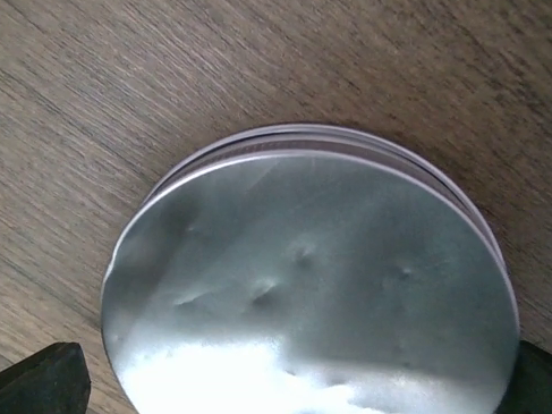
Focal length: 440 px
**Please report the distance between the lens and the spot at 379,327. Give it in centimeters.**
~8.2 centimeters

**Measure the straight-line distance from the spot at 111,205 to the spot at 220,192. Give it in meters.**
~0.030 meters

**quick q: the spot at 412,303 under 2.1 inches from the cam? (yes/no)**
No

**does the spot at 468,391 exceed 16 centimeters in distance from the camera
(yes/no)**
No

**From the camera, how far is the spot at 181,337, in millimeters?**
~88 millimeters

